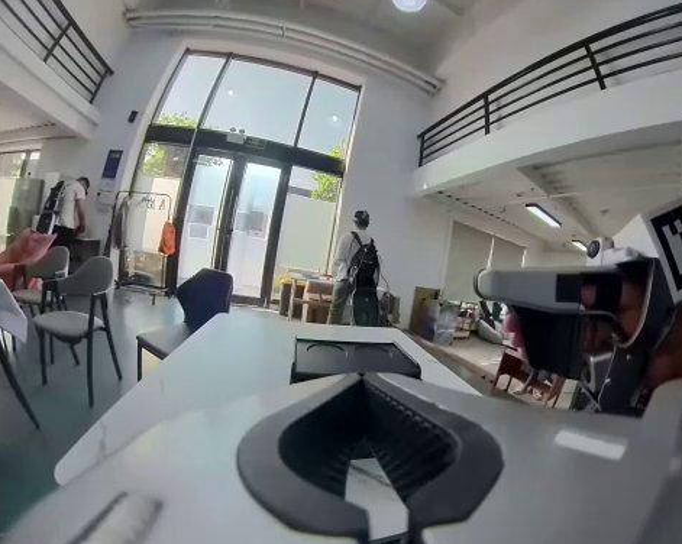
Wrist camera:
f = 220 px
1. What's the length of the vector from the box at pixel 354,359 to the spot at pixel 339,222?
A. 3.37 m
B. 5.66 m
C. 2.01 m
D. 1.20 m
A.
2. Distance from the spot at pixel 372,275 to the spot at pixel 362,130?
A. 3.01 m
B. 1.49 m
A.
3. Can you measure the spot at pixel 433,297 to the spot at pixel 404,264?
A. 1.05 m
B. 0.67 m
A.
4. the depth at the spot at pixel 433,297?
A. 1.74 m
B. 1.10 m
C. 4.35 m
D. 2.75 m
C.
